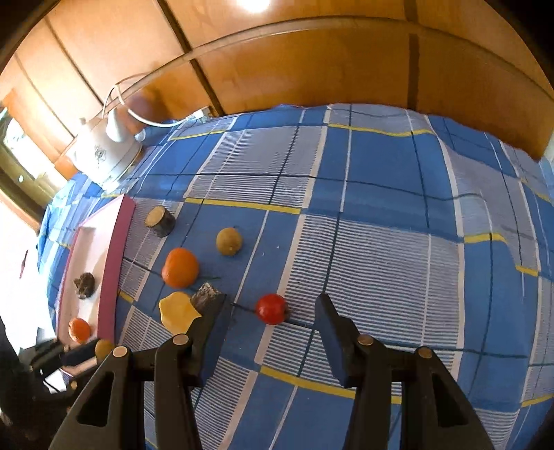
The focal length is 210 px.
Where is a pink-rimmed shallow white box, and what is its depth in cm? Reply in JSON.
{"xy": [99, 241], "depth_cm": 30.1}
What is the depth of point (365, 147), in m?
0.234
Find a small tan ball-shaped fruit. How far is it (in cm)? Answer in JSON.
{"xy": [229, 239], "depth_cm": 20.4}
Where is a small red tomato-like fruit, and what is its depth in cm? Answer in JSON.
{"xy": [272, 308], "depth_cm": 15.8}
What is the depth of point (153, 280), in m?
0.227
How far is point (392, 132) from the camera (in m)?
0.234
